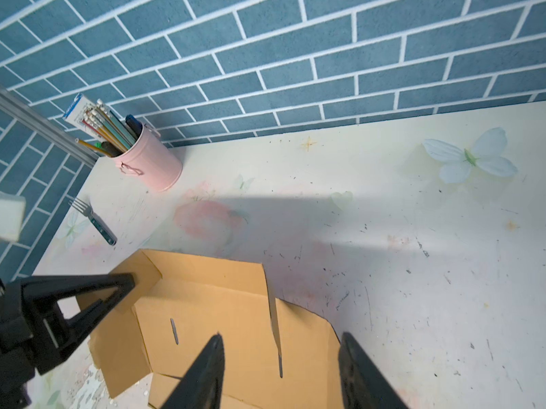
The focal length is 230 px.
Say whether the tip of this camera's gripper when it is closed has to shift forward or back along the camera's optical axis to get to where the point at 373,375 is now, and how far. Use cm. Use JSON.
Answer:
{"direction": "back", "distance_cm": 2.4}

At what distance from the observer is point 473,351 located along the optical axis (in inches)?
9.41

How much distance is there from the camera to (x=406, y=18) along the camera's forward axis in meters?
0.30

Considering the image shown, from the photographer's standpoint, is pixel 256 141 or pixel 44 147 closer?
pixel 256 141

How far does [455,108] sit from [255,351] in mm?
466

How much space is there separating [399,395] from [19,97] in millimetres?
943

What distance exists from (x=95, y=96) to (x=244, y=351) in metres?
0.59

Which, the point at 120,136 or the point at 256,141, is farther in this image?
the point at 256,141

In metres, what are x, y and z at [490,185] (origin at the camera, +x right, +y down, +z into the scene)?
(0.299, -0.025, 0.312)

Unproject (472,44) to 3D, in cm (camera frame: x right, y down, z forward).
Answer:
(26.4, -19.9, 30.9)

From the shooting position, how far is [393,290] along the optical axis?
0.29m

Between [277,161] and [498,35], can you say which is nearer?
[498,35]

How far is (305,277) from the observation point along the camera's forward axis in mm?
338

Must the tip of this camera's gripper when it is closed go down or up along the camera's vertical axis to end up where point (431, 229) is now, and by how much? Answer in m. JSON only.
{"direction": "up", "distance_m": 0.021}

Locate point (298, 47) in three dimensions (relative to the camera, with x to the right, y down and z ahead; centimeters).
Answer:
(4.0, -22.1, 35.7)

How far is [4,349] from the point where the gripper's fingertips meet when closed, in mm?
193

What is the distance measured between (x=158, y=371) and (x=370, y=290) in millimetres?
307

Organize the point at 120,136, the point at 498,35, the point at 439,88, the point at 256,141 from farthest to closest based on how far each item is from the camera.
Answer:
the point at 256,141, the point at 120,136, the point at 439,88, the point at 498,35

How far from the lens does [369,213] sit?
0.35 metres

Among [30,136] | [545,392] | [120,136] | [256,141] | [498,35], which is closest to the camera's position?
[545,392]

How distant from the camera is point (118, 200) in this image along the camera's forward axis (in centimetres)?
58.8

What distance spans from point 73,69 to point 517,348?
0.80 m

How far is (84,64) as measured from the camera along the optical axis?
0.47 m

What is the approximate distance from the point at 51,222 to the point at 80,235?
0.551 feet

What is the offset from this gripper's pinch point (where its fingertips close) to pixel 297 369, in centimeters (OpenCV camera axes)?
(2.4, 10.4, 13.8)

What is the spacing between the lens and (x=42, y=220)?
643 mm

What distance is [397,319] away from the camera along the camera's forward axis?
0.28m
